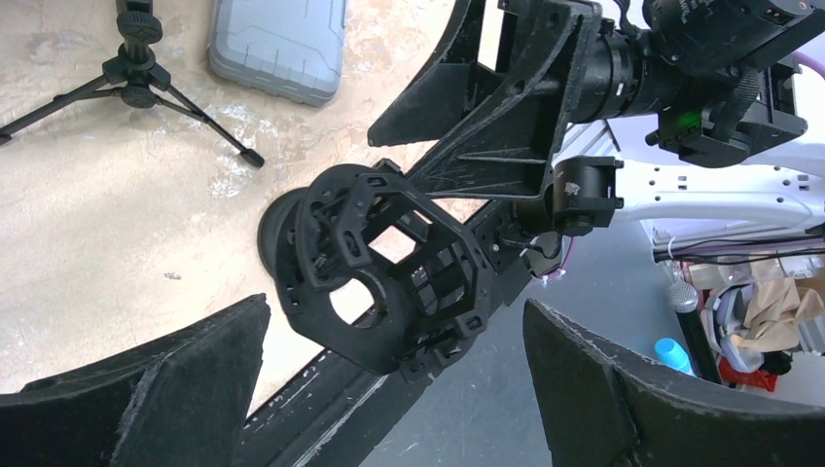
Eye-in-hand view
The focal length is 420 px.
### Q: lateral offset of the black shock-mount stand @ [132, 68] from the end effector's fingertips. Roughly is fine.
20 cm to the left

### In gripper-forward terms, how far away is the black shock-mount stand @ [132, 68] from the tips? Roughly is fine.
21 cm

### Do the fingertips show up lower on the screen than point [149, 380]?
no

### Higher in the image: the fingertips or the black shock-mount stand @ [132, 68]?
the black shock-mount stand @ [132, 68]

